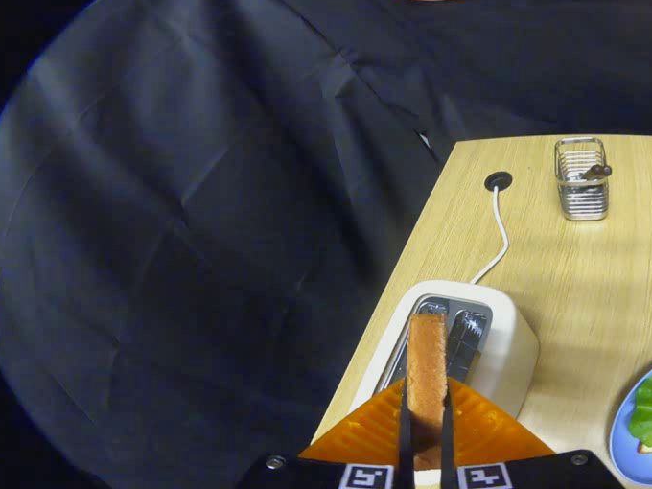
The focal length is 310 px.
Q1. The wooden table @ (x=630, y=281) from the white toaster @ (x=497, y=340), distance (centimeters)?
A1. Approximately 25.3 cm.

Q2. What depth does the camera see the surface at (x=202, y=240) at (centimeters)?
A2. About 70.0 cm from the camera.

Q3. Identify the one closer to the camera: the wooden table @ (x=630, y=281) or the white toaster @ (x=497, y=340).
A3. The white toaster.

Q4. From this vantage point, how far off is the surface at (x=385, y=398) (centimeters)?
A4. Looks like 11.9 cm.

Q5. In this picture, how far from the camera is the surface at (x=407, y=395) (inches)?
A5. Close to 4.5 in.

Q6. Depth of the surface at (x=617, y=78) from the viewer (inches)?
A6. I'd say 12.6 in.

